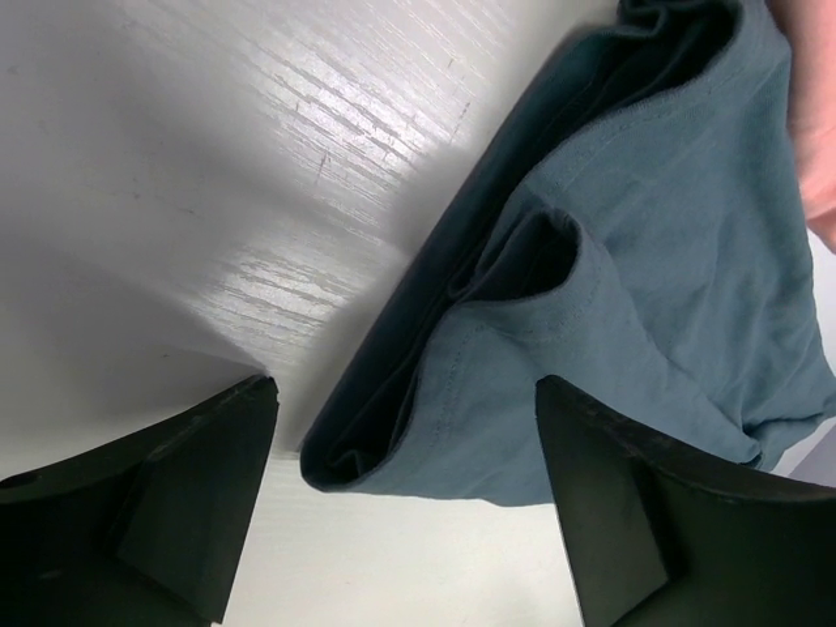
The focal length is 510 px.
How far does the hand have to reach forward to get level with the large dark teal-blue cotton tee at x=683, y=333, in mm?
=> 73 millimeters
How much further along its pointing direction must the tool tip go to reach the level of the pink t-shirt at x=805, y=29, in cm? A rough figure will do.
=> 9 centimeters
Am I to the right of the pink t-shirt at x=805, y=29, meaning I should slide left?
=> no
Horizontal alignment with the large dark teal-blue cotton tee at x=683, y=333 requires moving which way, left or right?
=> right
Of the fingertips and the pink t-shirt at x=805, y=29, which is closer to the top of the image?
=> the pink t-shirt at x=805, y=29
